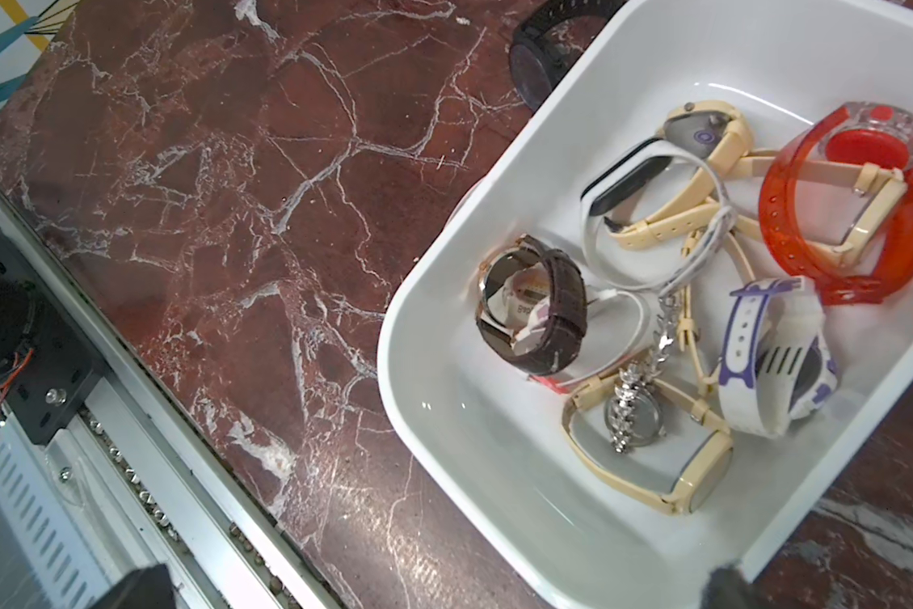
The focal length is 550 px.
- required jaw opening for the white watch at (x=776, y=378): 4.5cm
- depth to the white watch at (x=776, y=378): 22.3cm
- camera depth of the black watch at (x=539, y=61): 28.5cm
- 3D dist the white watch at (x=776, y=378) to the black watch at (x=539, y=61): 17.8cm
